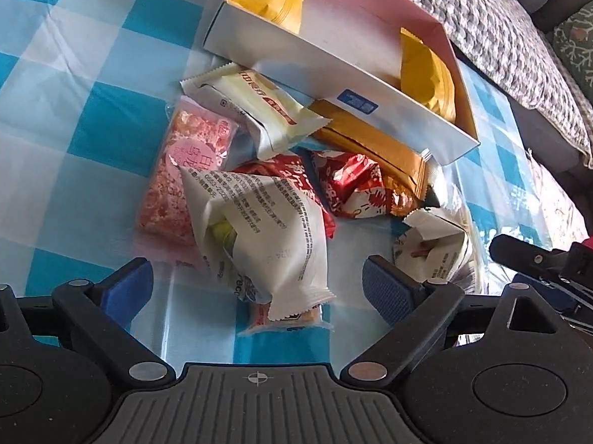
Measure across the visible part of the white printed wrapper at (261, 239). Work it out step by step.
True span ~ 6.1 cm
Opposite edges: (246, 174), (281, 320)
Span in the image = sqrt((281 - 246)**2 + (320 - 174)**2) = 150 px
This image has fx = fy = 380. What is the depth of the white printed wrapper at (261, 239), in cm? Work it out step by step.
Depth = focal length * true span / span in the image = 380 * 6.1 / 150 = 15.5 cm
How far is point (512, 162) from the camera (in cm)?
42.1
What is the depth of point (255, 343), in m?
0.186
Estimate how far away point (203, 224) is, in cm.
14.9
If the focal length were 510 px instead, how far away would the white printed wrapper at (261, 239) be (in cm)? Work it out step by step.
Depth = focal length * true span / span in the image = 510 * 6.1 / 150 = 20.7 cm
